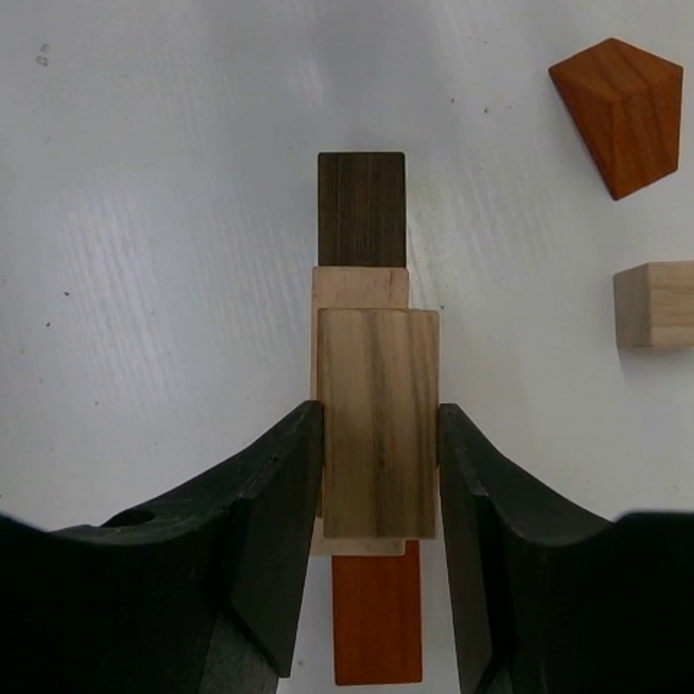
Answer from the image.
The tan-brown block near (670,304) should sit in the middle of the final image. Trimming is not allowed, only adding canvas: which side, left or right?
Answer:
right
Which side of centre would the tan-brown block near (670,304) appear on in a copy of this photo wrongly mirrored left-to-right twice, right or left?
Answer:
right
